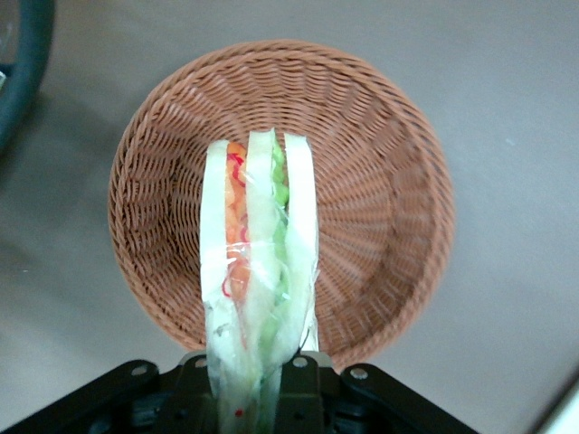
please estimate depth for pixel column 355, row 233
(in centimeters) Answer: The depth is 33 cm.
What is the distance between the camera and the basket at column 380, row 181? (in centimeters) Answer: Somewhere near 32 cm.
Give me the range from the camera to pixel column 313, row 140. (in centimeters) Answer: It's 32 cm away.
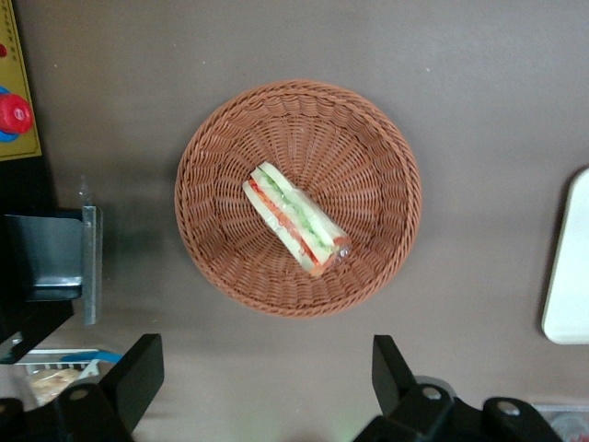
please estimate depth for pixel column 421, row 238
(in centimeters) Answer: The depth is 49 cm.
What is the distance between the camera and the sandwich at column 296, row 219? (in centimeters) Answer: Somewhere near 39 cm.
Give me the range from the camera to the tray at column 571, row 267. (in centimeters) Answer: It's 49 cm away.
